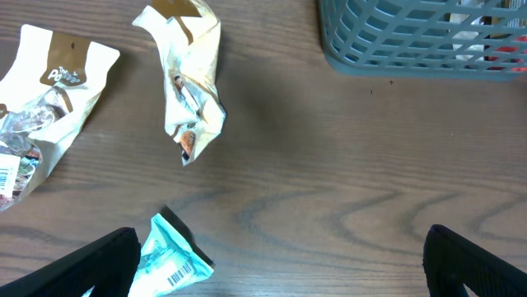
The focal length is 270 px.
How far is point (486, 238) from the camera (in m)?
0.344
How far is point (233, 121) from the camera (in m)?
0.346
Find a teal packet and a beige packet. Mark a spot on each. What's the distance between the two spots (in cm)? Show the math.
Teal packet: at (174, 266), depth ≈ 27.0 cm
Beige packet: at (53, 82), depth ≈ 32.2 cm
Difference across the image ≈ 26.0 cm
Depth difference = 32.2 − 27.0 = 5.2 cm
Straight-line distance = √(difference across the image² + depth difference²) = √(26.0² + 5.2²) = 26.5 cm
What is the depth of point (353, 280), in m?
0.311
